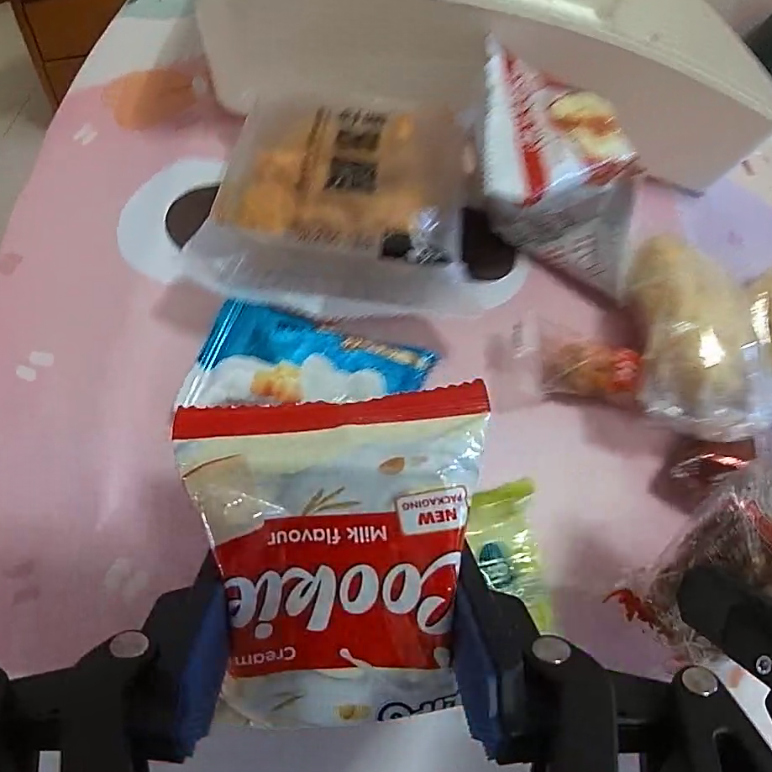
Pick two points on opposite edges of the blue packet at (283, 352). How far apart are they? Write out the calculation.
True size ≈ 8.0 cm
Edge pixels: (199, 352), (433, 352)
Size in pixels = 433 − 199 = 234 px
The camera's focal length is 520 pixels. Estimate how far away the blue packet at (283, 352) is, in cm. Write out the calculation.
Depth = focal length × true size ÷ size in pixels = 520 × 8.0 ÷ 234 = 17.8 cm
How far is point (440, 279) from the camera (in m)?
0.159
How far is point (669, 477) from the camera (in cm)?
18.0
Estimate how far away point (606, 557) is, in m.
0.170
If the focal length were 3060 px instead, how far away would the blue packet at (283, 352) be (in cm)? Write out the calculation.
Depth = focal length × true size ÷ size in pixels = 3060 × 8.0 ÷ 234 = 104.6 cm
